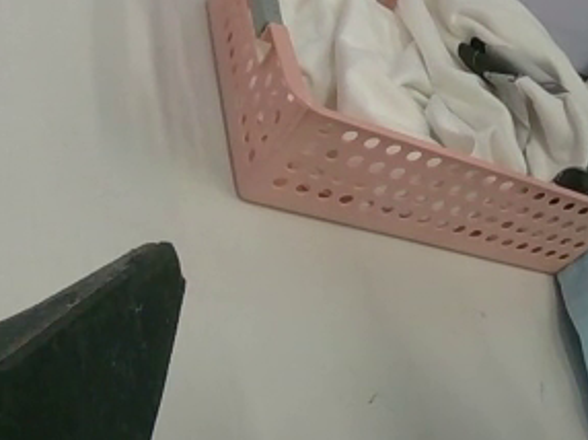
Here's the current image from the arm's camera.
> How far does the point at 366,89 lie from the point of view of this shot?
Around 47.0cm.
> How far does the point at 58,391 lie from the point of view of this shot?
Around 10.6cm.
> How far does the point at 142,379 lie from the point of view of this shot?
Around 13.6cm.
> How far does the point at 586,153 lie from the point of view of this shot?
Around 50.5cm.
> How far does the point at 453,348 lie from the point of view of this shot?
Around 46.9cm.
